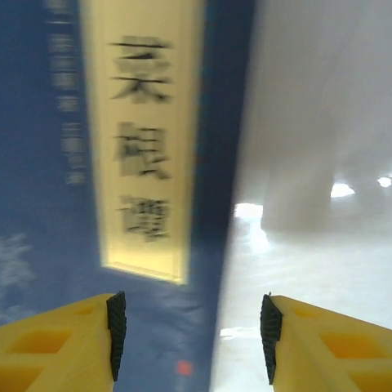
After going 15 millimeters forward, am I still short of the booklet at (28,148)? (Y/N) Y.
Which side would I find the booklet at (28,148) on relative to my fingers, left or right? Confirmed: left.
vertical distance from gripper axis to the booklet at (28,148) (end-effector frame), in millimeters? Target offset 39 millimeters up.
